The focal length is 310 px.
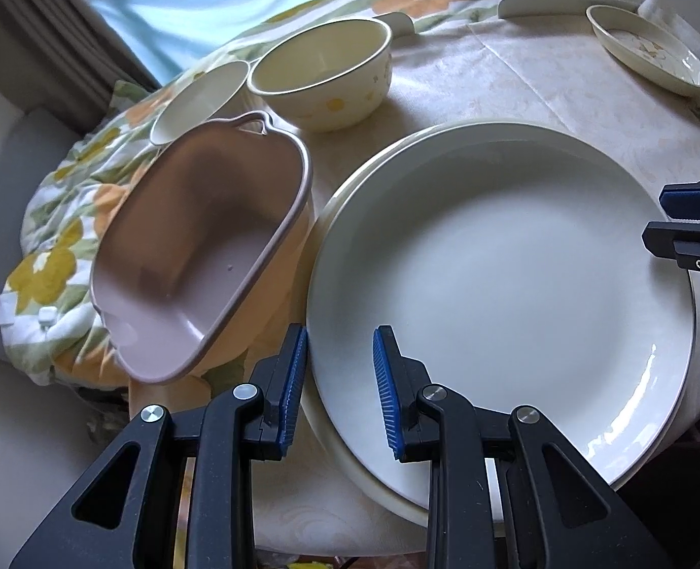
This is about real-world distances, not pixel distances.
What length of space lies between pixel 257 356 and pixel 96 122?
1600mm

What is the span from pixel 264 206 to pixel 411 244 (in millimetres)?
110

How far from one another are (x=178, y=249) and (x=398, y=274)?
17.1cm

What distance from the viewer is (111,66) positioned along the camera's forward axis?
0.80m

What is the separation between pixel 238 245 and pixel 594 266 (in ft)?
0.72

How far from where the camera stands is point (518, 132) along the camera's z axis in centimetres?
12.8

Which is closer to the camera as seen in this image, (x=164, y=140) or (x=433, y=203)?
(x=433, y=203)

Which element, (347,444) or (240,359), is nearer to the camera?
(347,444)

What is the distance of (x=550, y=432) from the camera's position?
0.06m

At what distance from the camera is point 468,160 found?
5.61 inches

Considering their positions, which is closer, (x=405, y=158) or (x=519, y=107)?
(x=405, y=158)

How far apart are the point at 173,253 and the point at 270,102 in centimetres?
13.4

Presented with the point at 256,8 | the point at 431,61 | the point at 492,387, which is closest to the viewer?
the point at 492,387

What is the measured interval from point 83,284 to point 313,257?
2.210 feet

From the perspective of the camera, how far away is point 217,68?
235 millimetres

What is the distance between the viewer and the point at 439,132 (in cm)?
14.1

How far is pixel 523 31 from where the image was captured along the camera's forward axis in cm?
21.1

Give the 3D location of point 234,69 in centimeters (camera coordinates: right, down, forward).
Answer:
(-11.1, -20.4, 23.2)

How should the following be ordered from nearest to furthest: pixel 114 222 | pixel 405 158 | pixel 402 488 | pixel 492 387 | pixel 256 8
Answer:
pixel 402 488 → pixel 492 387 → pixel 405 158 → pixel 114 222 → pixel 256 8

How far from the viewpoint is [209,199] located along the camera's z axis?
21.6cm

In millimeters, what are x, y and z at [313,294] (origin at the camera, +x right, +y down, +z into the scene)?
(-16, 4, 135)

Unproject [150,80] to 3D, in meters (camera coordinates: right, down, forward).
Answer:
(-0.934, -0.927, 0.997)

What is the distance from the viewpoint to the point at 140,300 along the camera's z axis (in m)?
0.18
